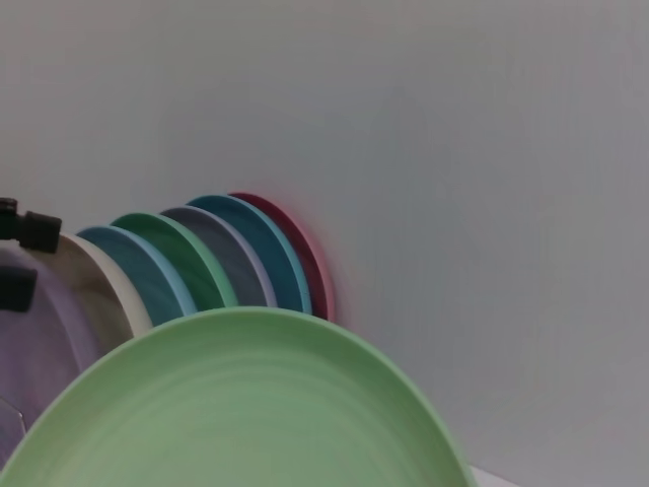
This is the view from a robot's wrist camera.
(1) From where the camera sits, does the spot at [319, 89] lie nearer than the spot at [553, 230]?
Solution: No.
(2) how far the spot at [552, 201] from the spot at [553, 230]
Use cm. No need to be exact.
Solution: Roughly 2 centimeters.
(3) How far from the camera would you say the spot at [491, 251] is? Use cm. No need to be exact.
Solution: Roughly 42 centimeters.
